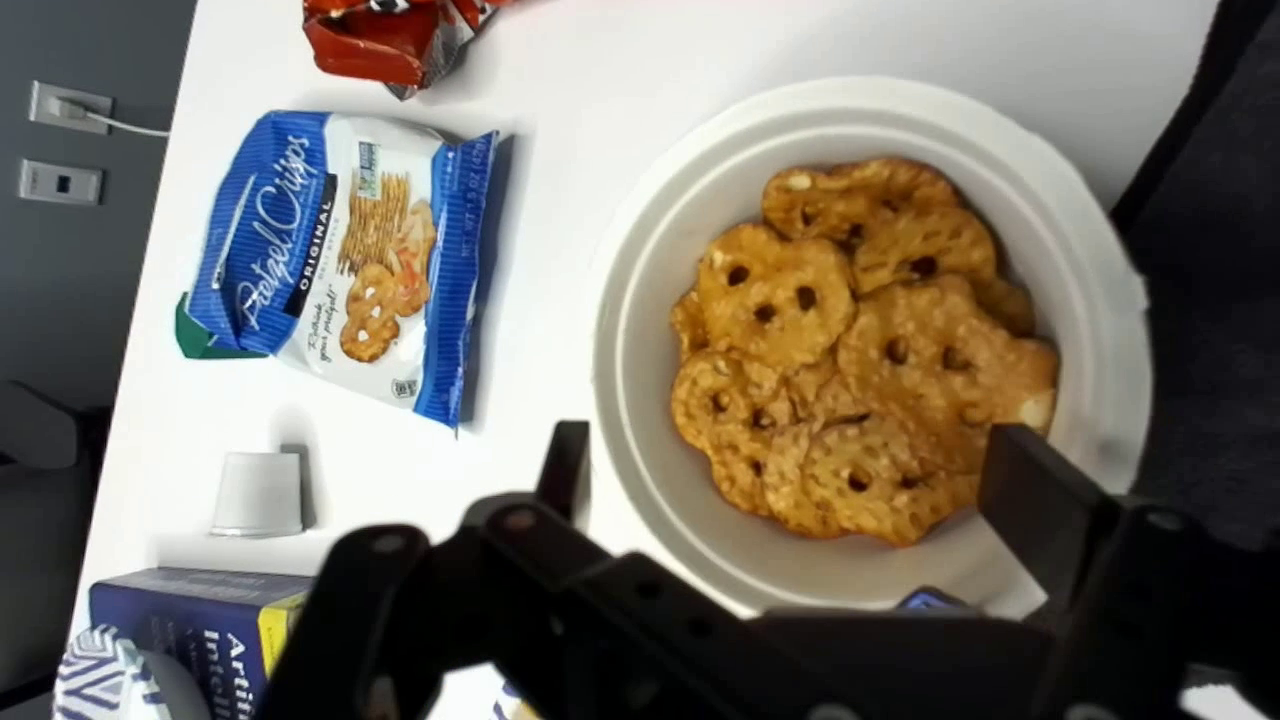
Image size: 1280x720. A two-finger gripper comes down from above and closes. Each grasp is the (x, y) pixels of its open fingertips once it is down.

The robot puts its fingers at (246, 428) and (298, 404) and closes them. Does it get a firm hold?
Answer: No

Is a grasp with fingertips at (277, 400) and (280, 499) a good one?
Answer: No

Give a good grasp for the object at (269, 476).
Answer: [[265, 415], [283, 566]]

